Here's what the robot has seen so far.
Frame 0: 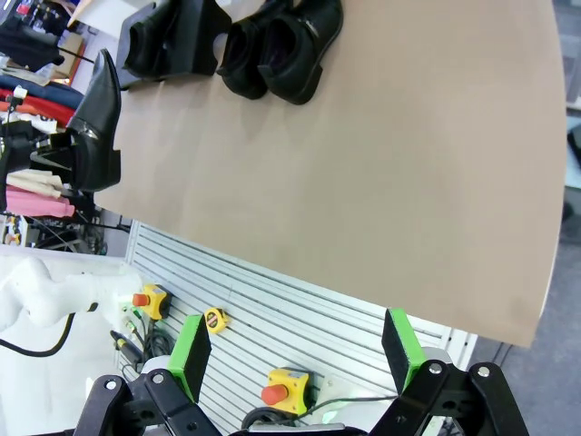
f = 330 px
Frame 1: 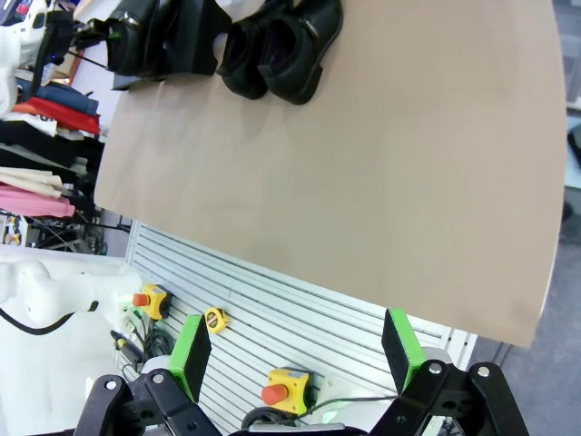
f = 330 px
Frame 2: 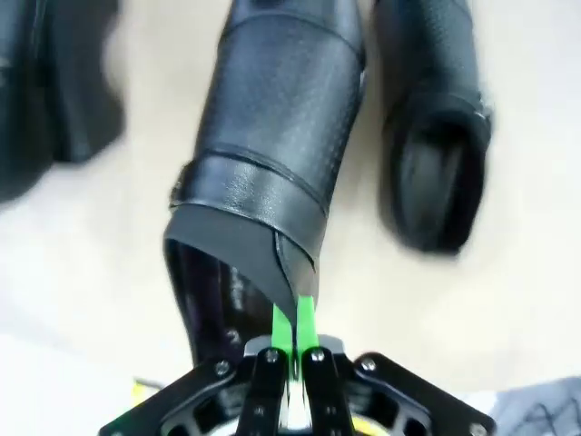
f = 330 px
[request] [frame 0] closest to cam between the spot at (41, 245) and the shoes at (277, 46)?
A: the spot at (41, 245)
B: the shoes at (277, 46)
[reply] B: the shoes at (277, 46)
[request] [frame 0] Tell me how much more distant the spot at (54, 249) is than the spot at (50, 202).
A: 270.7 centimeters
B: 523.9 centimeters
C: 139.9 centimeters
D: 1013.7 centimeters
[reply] C: 139.9 centimeters
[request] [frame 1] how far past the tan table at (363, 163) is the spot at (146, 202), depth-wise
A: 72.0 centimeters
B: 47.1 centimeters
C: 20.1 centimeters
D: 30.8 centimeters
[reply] D: 30.8 centimeters
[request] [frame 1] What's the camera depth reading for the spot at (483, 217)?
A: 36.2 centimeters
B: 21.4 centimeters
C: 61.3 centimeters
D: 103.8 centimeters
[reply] A: 36.2 centimeters
